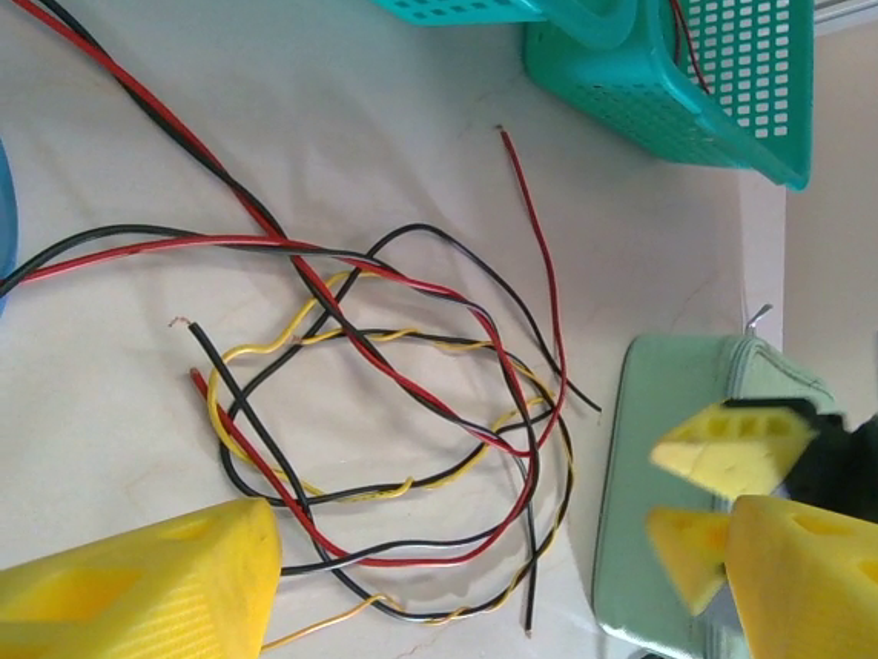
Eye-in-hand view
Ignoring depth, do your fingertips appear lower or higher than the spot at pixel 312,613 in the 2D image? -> Higher.
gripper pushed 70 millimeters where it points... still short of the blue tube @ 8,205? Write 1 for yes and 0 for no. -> 1
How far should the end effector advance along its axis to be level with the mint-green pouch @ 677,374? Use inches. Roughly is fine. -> 11 inches.
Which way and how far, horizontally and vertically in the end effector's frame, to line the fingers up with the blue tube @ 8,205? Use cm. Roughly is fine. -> Left by 15 centimeters and up by 2 centimeters.
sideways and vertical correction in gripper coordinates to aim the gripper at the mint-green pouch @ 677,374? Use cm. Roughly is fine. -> Right by 13 centimeters and down by 15 centimeters.
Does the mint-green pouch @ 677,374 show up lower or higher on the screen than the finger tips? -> Higher.
